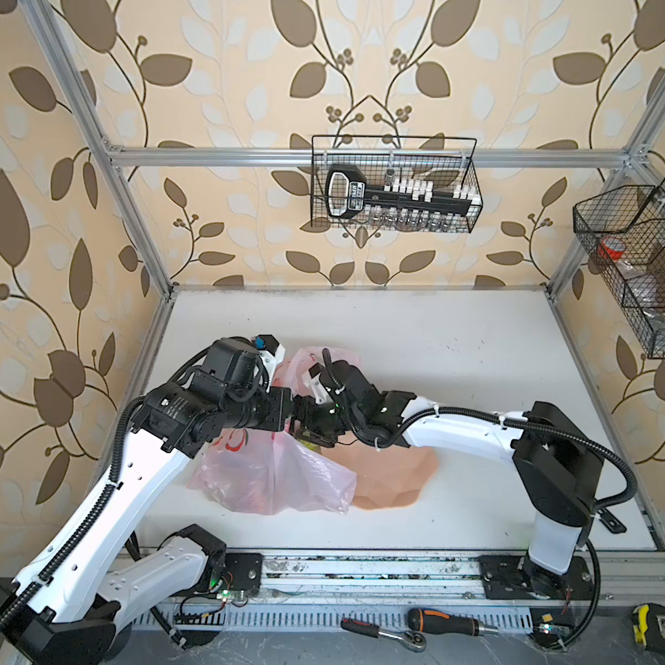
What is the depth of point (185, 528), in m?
0.677
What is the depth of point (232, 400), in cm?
54.9
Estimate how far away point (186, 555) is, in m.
0.615
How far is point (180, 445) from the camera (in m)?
0.460
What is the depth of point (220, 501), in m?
0.792
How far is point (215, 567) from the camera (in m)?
0.656
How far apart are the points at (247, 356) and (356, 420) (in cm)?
22.4
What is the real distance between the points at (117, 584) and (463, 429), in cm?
47.1
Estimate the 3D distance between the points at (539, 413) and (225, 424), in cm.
38.6
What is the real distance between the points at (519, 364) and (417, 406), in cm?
56.4
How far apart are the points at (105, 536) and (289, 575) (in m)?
0.473
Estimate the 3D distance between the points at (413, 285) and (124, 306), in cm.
81.1
